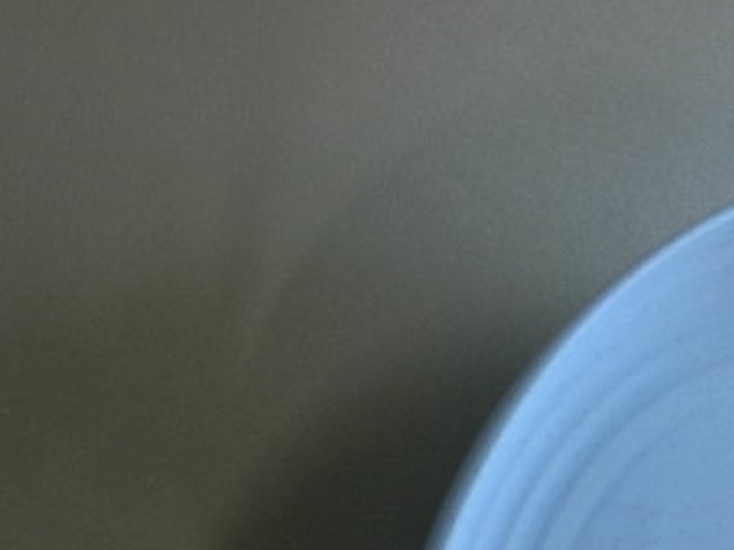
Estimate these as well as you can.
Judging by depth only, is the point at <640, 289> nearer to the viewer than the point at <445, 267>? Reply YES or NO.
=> YES
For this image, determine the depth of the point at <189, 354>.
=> 18.0 cm
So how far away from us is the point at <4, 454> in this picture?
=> 16.4 cm
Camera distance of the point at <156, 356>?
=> 17.7 cm
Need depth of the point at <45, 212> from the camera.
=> 17.3 cm
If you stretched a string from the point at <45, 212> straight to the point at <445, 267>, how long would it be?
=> 9.0 cm
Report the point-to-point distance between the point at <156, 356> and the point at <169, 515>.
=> 3.3 cm
